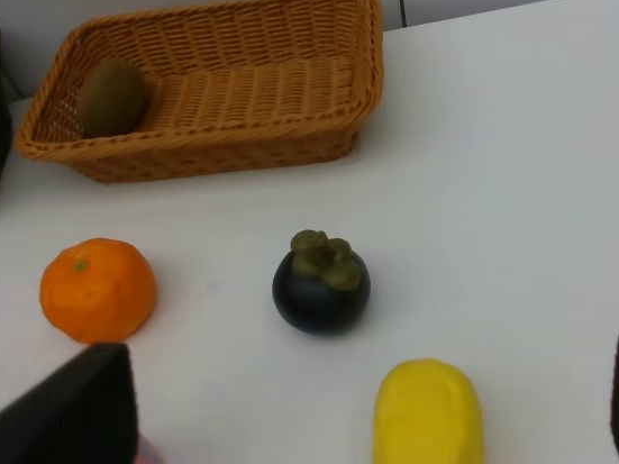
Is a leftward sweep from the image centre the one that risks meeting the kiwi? yes
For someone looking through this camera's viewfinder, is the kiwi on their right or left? left
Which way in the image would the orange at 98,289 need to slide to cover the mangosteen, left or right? right
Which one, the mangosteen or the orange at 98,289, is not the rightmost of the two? the orange
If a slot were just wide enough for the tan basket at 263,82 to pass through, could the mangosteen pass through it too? yes
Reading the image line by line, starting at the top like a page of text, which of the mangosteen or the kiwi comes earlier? the kiwi
